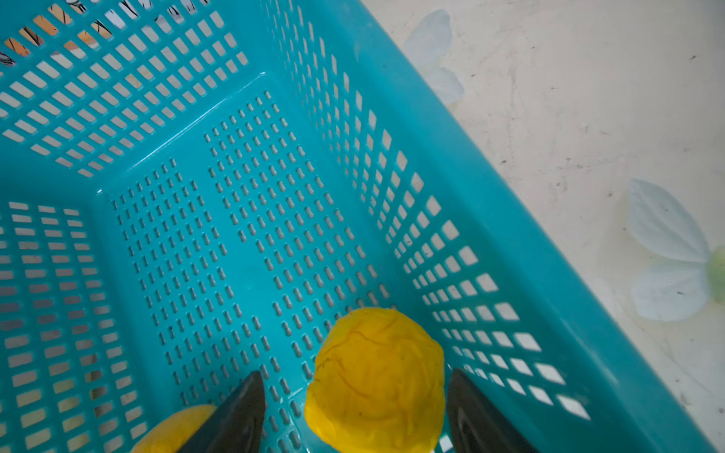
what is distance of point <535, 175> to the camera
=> Roughly 0.177 metres.
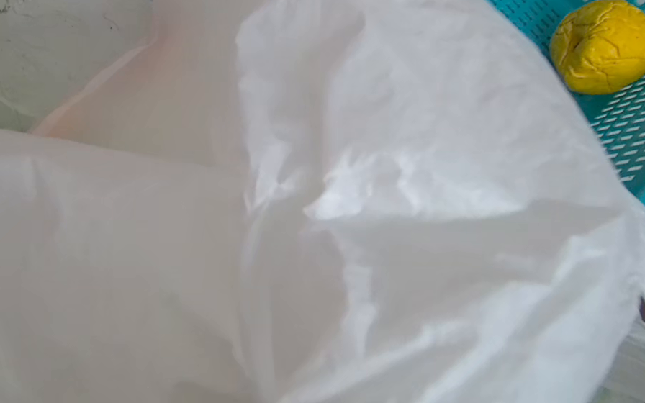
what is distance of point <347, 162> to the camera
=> Roughly 0.086 metres.
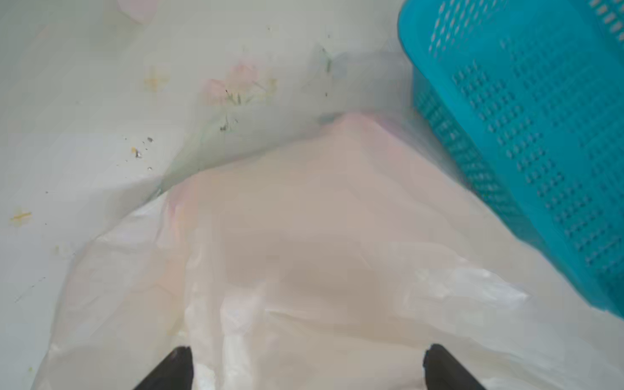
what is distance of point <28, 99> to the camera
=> Roughly 0.322 metres.
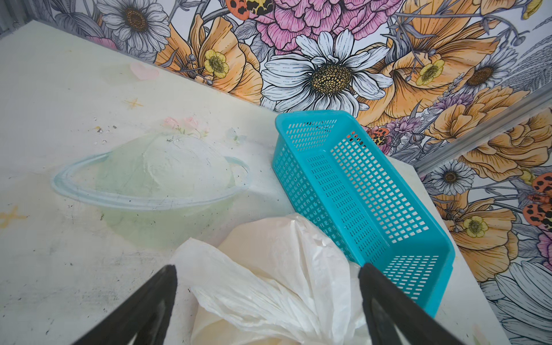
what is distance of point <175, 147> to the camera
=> Roughly 0.346 metres.
